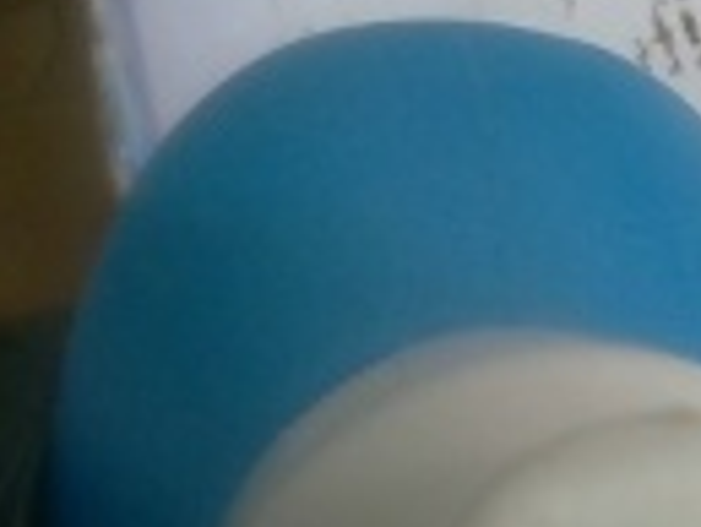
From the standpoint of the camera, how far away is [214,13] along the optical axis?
17.47 inches

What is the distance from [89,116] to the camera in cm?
43.8

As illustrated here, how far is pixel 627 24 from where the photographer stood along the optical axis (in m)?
0.460

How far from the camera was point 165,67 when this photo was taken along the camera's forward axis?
44.3 centimetres

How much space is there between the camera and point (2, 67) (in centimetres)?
43.4

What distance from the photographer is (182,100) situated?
1.456 ft
